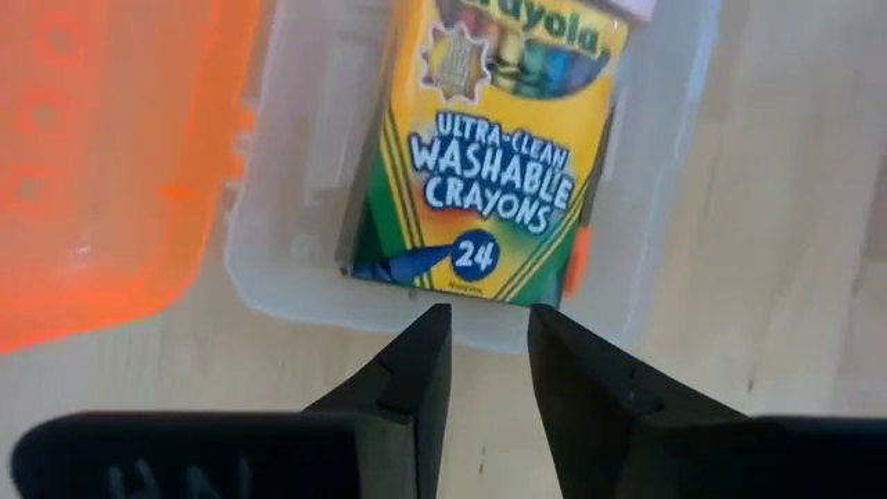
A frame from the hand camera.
Please report the offset of the orange lid from the fingertips as a signed x, y, z triple in centimeters along the camera axes x right, y down, z forward.
(-11.1, -6.2, 3.0)
